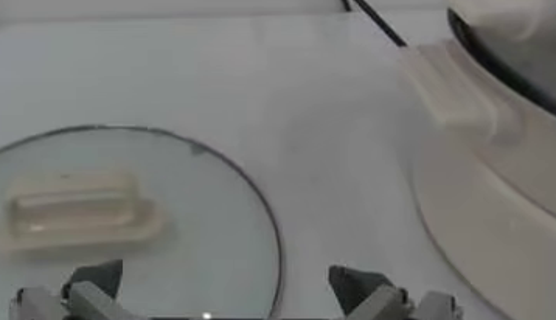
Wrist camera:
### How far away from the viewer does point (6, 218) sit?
Around 12.0 in.

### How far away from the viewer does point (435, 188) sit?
Around 14.9 in.

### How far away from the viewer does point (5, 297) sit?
Around 12.0 in.

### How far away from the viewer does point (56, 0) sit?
Around 23.0 in.

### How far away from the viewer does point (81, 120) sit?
Around 17.9 in.

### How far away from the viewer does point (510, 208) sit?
Around 12.3 in.

